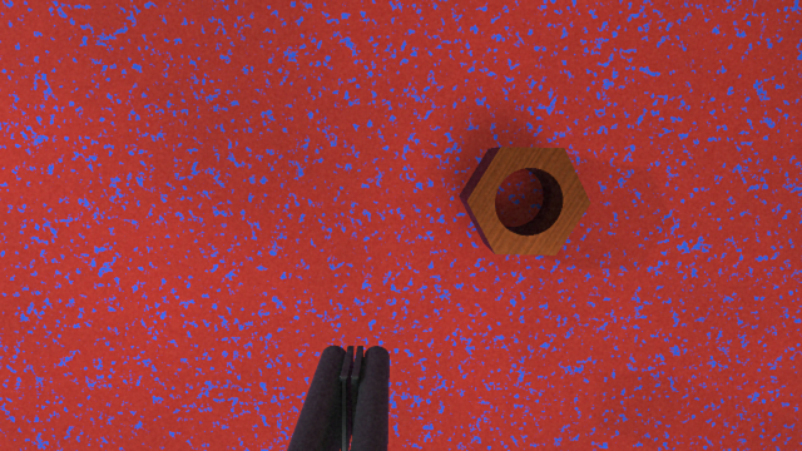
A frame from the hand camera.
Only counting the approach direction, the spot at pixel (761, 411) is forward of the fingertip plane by 5.1 centimeters.
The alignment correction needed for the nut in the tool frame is 7.1 centimeters to the right and 4.6 centimeters up.
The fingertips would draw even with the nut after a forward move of 4.0 centimeters.
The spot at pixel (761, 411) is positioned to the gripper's right.
